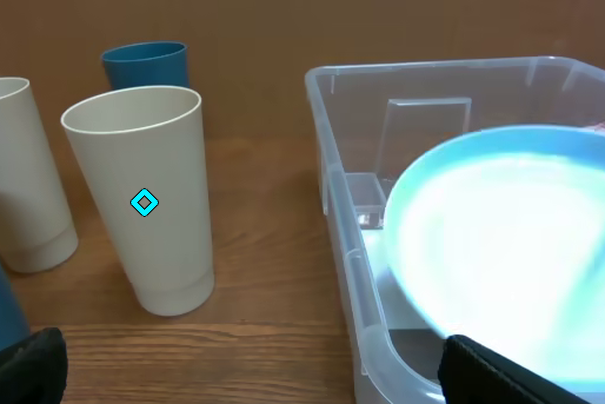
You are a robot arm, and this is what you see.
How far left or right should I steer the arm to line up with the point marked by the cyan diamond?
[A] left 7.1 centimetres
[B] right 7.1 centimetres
A
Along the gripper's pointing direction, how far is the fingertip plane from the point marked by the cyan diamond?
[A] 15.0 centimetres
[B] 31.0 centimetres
A
